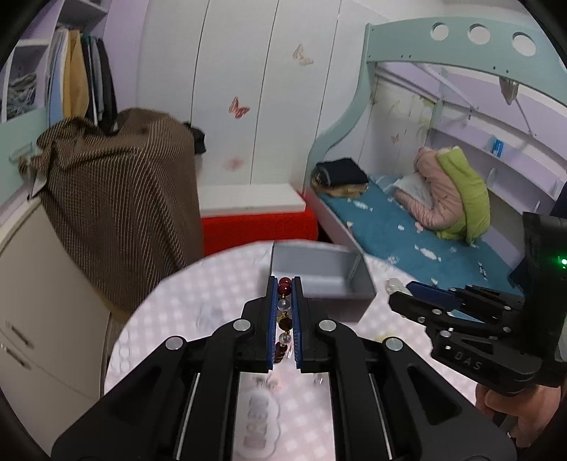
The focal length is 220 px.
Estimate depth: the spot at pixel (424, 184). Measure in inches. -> 47.6
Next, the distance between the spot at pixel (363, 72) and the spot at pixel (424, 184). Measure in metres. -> 0.861
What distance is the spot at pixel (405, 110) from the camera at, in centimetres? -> 136.5
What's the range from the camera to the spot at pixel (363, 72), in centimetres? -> 111.2
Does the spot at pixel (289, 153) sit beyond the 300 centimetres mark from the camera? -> No
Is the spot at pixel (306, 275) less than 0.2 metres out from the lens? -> No
